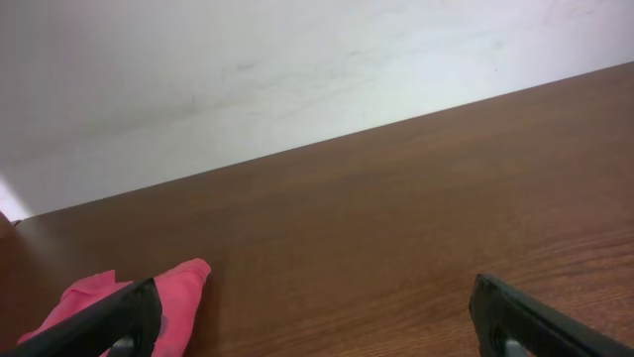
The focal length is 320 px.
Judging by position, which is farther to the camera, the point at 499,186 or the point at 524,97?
the point at 524,97

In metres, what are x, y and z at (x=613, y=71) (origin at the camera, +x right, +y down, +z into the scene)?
(0.563, -0.204, 0.606)

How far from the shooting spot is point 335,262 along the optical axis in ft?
1.13

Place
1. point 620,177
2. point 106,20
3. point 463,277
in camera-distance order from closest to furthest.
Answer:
point 463,277 < point 620,177 < point 106,20

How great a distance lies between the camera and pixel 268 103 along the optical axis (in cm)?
58.2

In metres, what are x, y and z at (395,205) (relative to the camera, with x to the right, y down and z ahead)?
(0.098, 0.034, 0.404)

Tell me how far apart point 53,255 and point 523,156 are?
70.0 centimetres

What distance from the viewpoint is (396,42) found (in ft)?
1.83

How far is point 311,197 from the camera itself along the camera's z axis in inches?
18.24

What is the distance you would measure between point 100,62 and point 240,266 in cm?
41.8

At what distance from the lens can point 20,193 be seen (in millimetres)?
605

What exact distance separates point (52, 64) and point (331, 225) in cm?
51.7

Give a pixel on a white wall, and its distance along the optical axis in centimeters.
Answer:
[248, 69], 55.1 centimeters

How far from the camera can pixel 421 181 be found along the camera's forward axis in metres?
0.44

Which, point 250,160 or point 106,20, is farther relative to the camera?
point 250,160

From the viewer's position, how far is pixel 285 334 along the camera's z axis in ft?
0.92

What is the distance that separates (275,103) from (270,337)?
0.41m

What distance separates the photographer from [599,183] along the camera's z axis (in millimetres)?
356
